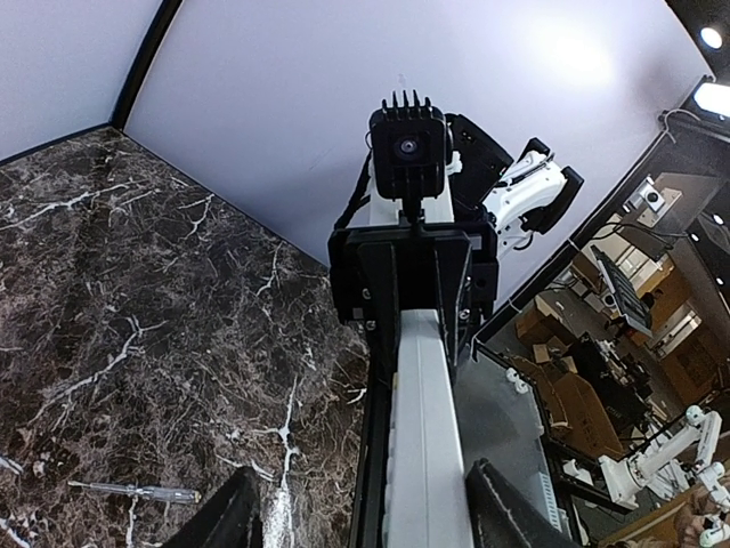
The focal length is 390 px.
> Distance of point (593, 346) from the lens (millimeters)? Leave out the unit.
3230
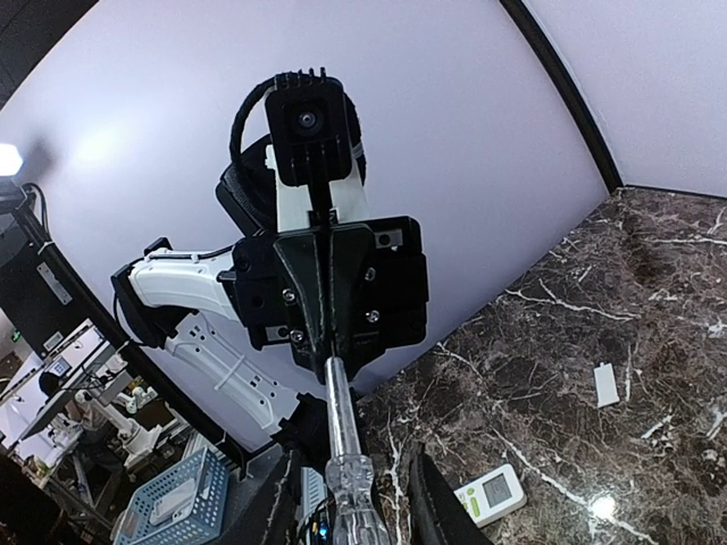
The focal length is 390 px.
> Distance of point (626, 211) from the lens (millimeters)? Leave out the unit.
597
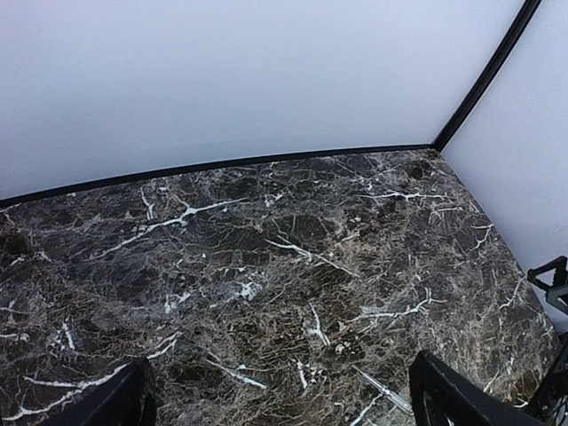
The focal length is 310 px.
> Distance of point (292, 181) from the lens (millimeters)? Leave out the unit.
588
